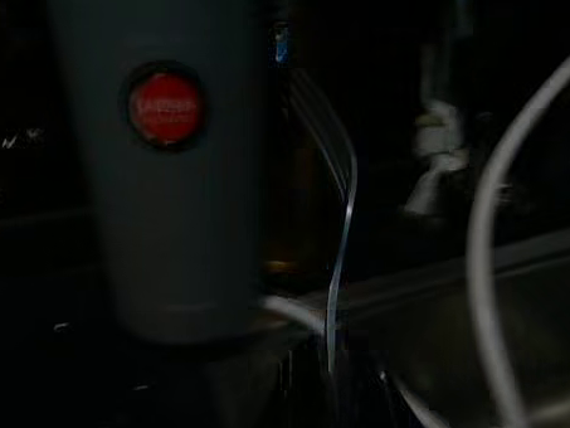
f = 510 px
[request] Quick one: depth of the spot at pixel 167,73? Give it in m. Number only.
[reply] 0.273
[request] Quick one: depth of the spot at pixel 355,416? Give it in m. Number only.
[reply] 0.078
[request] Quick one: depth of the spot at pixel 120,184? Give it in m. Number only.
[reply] 0.306
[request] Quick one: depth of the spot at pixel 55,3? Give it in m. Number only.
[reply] 0.279
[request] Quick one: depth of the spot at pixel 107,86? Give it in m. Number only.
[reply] 0.280
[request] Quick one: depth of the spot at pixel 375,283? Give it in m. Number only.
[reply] 0.436
